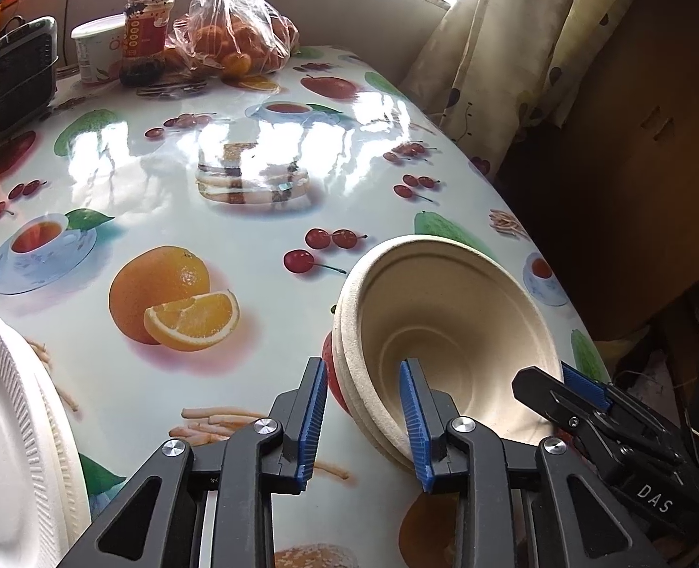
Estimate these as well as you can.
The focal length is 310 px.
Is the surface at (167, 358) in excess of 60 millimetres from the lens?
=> Yes
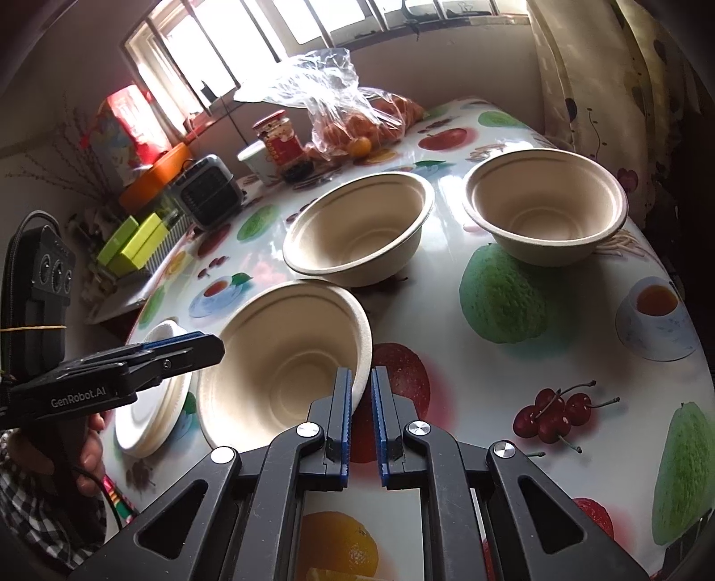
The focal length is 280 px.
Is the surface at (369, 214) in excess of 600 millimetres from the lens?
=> No
